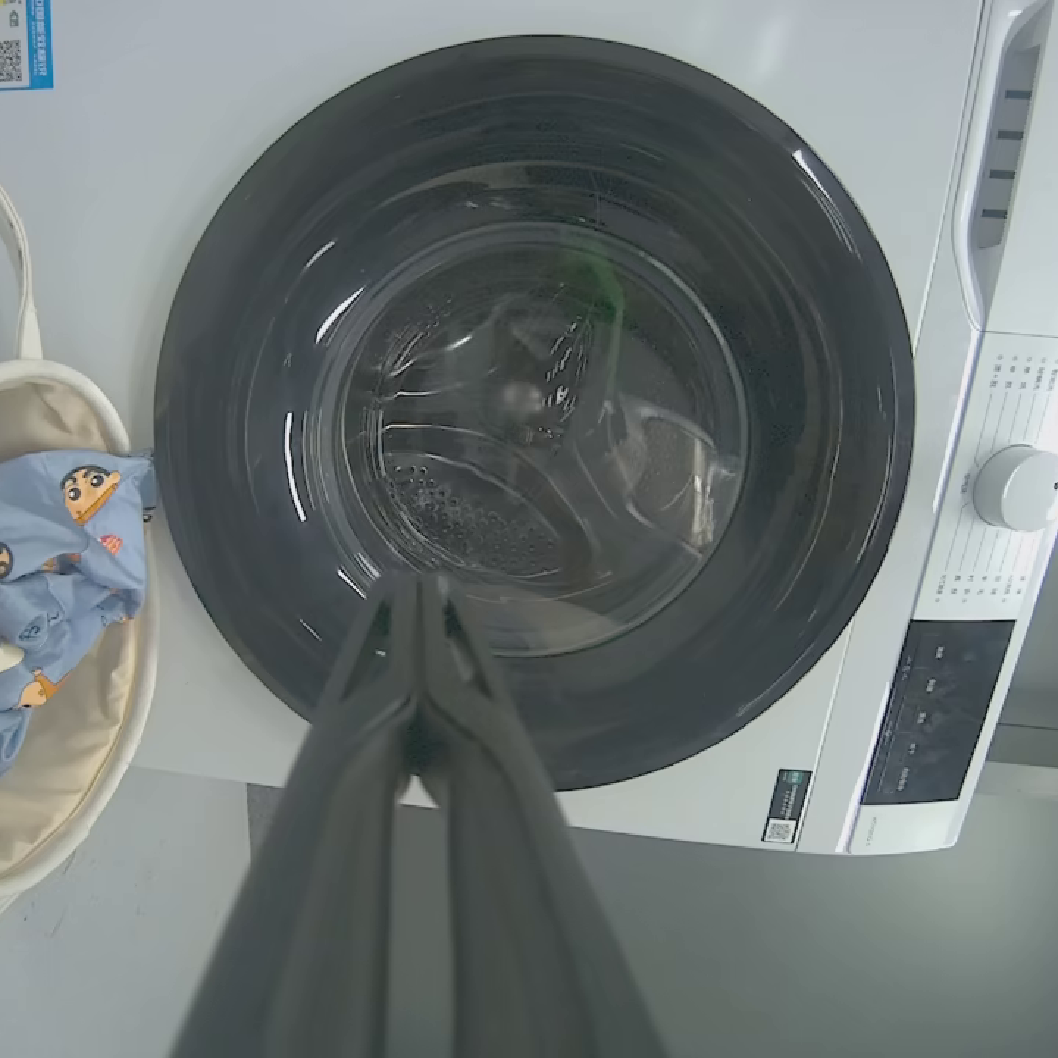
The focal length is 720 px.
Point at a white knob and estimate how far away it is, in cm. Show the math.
Position in the image: (1024, 482)
Edge pixels: (1010, 527), (1033, 447)
Size in pixels = √((1033 - 1010)² + (527 - 447)²) = 83 px
Actual size ≈ 6.2 cm
Depth = focal length × actual size / size in pixels = 720 × 6.2 / 83 = 53.8 cm
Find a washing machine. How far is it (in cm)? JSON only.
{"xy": [581, 303], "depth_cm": 53.0}
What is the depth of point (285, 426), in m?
0.546
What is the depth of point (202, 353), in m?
0.509
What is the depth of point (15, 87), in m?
0.511
